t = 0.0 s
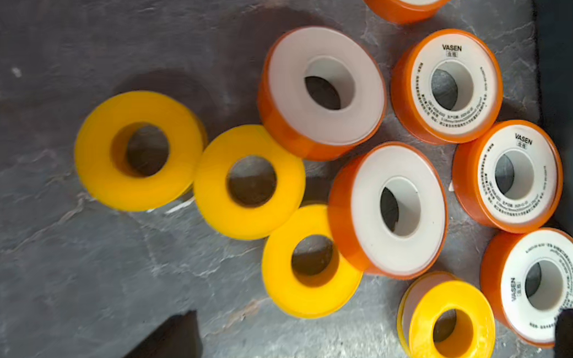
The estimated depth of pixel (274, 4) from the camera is 23.5 cm.
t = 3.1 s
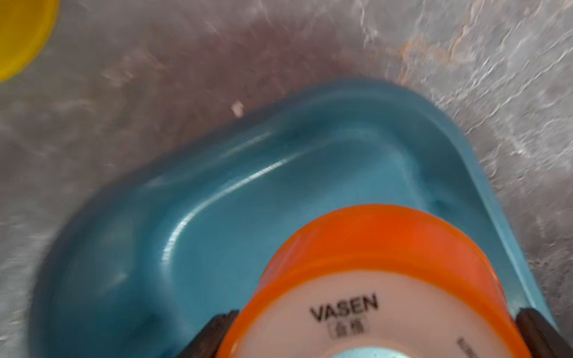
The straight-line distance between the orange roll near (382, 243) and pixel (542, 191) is 16.6 cm.
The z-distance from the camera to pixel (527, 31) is 17.6 cm.
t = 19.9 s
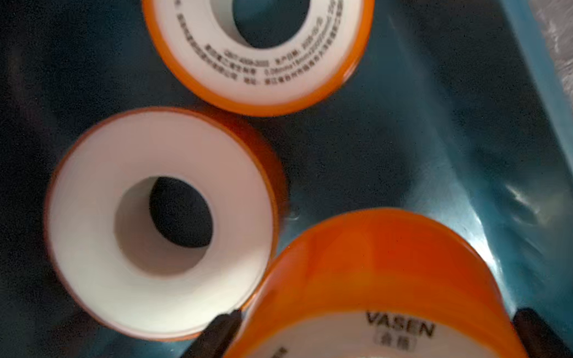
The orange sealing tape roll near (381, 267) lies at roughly 7.2 cm from the camera.
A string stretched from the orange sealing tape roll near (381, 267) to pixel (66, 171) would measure 10.4 cm.
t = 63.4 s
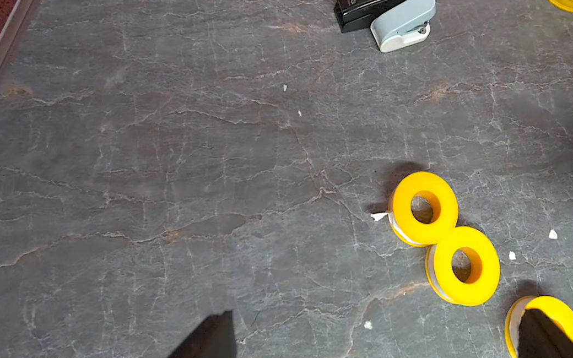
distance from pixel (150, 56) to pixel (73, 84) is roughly 6.4 cm
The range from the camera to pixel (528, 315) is 8.5 cm.
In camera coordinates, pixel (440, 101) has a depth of 35.1 cm.
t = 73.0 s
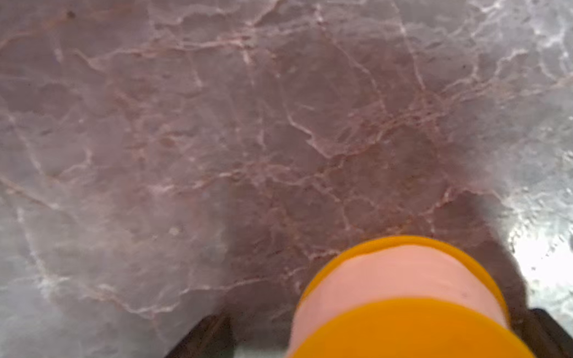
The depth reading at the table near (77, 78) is 9.6 cm.
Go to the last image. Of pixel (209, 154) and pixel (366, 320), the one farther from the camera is pixel (209, 154).
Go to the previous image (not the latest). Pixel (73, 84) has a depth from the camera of 37.1 cm.
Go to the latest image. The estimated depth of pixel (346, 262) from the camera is 9.1 cm.
